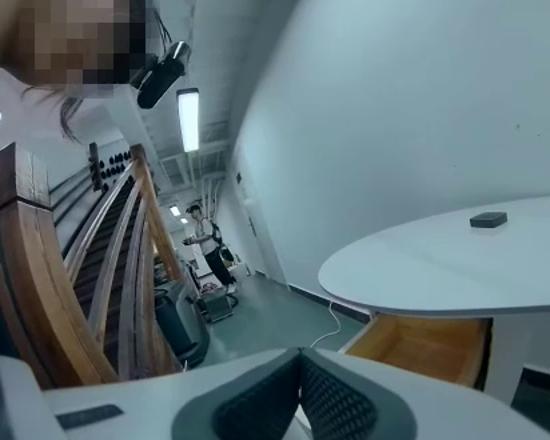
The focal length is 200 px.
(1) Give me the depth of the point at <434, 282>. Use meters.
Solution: It's about 0.216 m away.
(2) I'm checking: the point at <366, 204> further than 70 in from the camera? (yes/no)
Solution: no
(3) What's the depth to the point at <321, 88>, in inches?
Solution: Its depth is about 42.6 in.
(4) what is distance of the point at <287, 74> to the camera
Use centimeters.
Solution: The camera is 132.6 cm from the point at <287, 74>.
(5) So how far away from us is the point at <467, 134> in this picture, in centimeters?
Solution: Roughly 47.6 cm.
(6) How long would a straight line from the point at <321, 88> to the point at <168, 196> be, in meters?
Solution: Straight line: 4.148 m.
